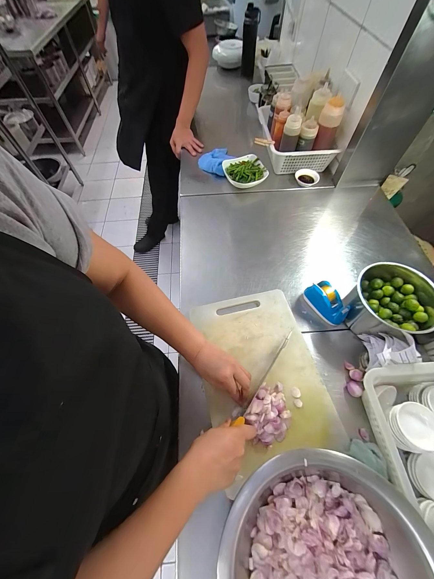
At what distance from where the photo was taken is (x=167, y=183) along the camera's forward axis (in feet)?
5.29

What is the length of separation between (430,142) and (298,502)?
1.31 m

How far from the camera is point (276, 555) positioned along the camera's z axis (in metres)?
0.35

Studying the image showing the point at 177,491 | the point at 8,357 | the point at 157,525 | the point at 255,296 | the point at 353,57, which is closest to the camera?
the point at 8,357

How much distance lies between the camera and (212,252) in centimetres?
71.2

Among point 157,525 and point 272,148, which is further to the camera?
point 272,148

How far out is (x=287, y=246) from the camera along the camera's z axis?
0.70 meters

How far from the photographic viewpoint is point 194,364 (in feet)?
1.49

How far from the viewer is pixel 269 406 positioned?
45.8 centimetres

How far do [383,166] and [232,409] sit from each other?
36.53 inches

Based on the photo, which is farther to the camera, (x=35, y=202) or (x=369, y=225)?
(x=369, y=225)

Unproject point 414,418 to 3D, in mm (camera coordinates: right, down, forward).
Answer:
(365, 238, 411)

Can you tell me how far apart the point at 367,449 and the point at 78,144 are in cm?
297.9

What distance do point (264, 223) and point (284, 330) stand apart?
0.39 metres

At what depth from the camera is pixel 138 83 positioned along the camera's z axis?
3.486 ft

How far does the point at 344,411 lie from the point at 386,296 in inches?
11.49

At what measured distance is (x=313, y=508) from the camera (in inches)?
14.19

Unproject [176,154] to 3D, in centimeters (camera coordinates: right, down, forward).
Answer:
(-18.1, -60.3, 100.4)

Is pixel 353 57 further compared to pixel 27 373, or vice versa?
pixel 353 57

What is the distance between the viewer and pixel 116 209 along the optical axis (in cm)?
205.8

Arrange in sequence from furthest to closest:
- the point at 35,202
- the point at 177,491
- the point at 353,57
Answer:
the point at 353,57 > the point at 177,491 > the point at 35,202

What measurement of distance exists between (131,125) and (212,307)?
104.8cm

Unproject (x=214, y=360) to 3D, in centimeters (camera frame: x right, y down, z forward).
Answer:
(-0.4, 14.1, 44.7)
